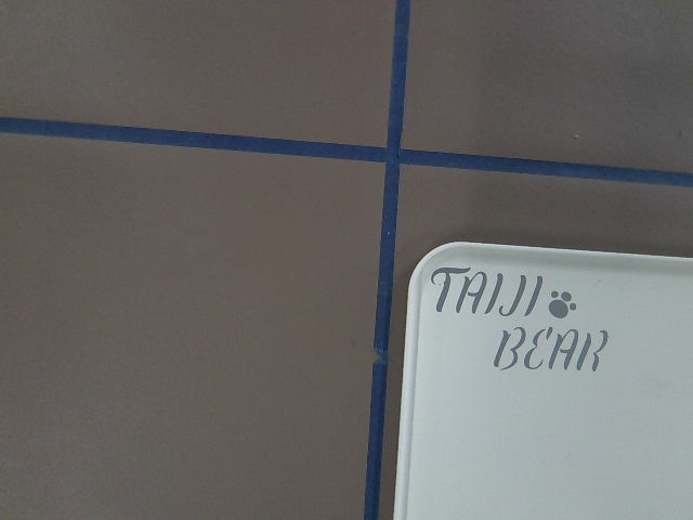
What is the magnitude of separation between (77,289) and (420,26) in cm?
28.5

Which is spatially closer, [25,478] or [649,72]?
[25,478]

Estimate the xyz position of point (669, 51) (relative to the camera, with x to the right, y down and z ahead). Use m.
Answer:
(0.230, -0.150, 0.356)

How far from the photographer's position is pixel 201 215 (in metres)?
0.329

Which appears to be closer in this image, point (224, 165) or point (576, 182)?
point (224, 165)

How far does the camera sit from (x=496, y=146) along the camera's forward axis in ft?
1.135

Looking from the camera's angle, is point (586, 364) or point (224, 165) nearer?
point (224, 165)

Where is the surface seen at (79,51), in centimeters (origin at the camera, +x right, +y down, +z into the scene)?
(-17.1, -13.5, 32.0)

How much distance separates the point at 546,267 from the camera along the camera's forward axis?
349 millimetres

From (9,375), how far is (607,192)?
420 millimetres

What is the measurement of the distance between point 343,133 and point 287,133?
0.123 feet

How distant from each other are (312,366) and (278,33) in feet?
0.728

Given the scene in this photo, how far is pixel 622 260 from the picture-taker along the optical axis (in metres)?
0.352

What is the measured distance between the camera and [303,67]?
33.3cm

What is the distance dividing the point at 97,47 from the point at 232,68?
0.085 m

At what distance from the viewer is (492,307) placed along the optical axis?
1.135 ft

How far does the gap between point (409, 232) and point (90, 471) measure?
26.3cm

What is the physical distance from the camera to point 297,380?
0.338 meters

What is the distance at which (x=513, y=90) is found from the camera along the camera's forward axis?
13.63 inches

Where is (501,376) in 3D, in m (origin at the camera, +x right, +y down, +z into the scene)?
(0.107, 0.078, 0.348)

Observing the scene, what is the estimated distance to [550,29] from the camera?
1.141ft
